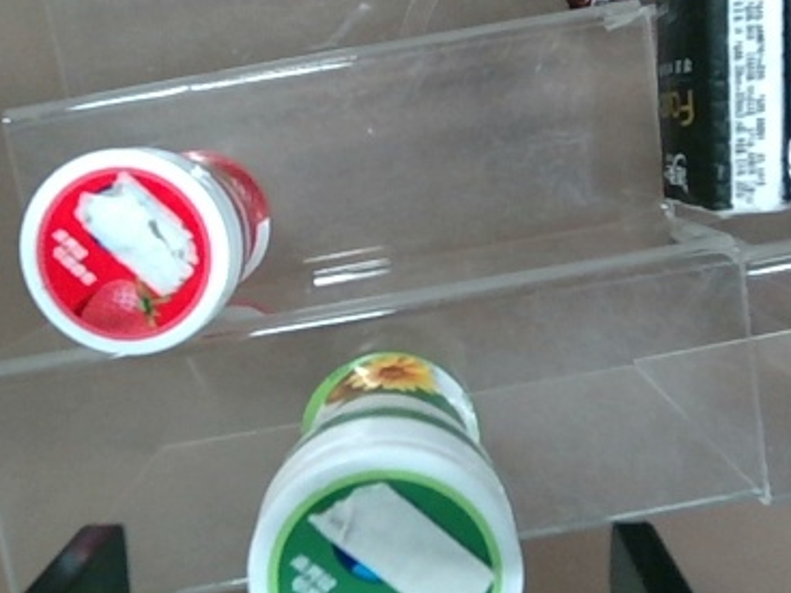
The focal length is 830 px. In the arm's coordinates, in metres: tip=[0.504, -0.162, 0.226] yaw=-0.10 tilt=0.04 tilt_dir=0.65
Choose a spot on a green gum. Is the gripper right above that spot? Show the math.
Green gum: pixel (383, 557)
Spot straight below the gripper: (373, 528)
Error right in the image ≈ 0.002 m
Error up in the image ≈ -0.007 m
Image right, in the arm's axes = (cos(yaw), sin(yaw)) = (cos(-0.10), sin(-0.10)) = (0.995, -0.100)
Image up, in the arm's axes = (-sin(yaw), cos(yaw)) = (0.100, 0.995)
Move = error right × image right + error up × image up = 0.002 × (0.995, -0.100) + (-0.007) × (0.100, 0.995) = (0.001, -0.007) m
Target = tip + move = (0.504, -0.162) + (0.001, -0.007) = (0.505, -0.169) m
Length of the move = √(0.001² + (-0.007)²) = 0.007 m
Lined up (within 0.02 m)? 0.007 < 0.02, so yes
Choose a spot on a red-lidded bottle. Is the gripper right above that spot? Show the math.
Red-lidded bottle: pixel (138, 250)
Spot straight below the gripper: (373, 528)
Error right in the image ≈ -0.062 m
Error up in the image ≈ 0.048 m
Image right, in the arm's axes = (cos(yaw), sin(yaw)) = (cos(-0.10), sin(-0.10)) = (0.995, -0.100)
Image up, in the arm's axes = (-sin(yaw), cos(yaw)) = (0.100, 0.995)
Move = error right × image right + error up × image up = -0.062 × (0.995, -0.100) + 0.048 × (0.100, 0.995) = (-0.057, 0.054) m
Target = tip + move = (0.504, -0.162) + (-0.057, 0.054) = (0.447, -0.108) m
Length of the move = √((-0.057)² + 0.054²) = 0.079 m
Lined up (within 0.02 m)? 0.079 ≥ 0.02, so no
